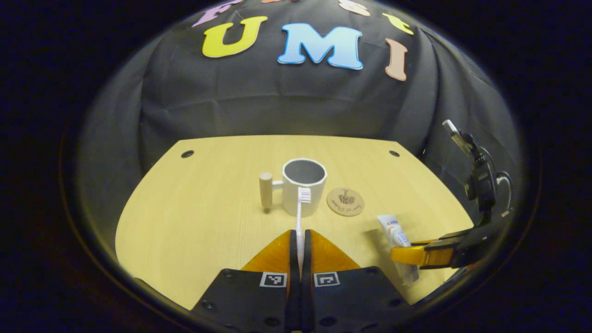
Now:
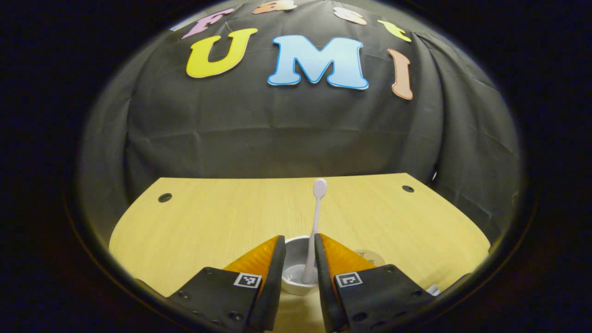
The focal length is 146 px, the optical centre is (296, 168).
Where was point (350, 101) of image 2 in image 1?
[346, 78]
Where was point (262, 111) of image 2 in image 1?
[272, 83]
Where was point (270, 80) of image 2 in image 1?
[279, 59]
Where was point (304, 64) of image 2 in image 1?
[308, 47]
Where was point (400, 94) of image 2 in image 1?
[393, 75]
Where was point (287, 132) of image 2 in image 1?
[293, 100]
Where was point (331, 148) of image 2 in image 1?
[329, 114]
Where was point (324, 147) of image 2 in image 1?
[323, 113]
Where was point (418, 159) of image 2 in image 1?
[408, 132]
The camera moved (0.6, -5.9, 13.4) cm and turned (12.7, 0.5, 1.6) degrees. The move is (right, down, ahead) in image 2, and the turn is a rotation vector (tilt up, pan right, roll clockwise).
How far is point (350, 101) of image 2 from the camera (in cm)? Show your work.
In image 1: (346, 78)
Lens distortion: too large to triangulate
Depth: about 51.0 cm
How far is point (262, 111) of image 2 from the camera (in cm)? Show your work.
In image 1: (272, 83)
Lens distortion: too large to triangulate
Depth: about 50.8 cm
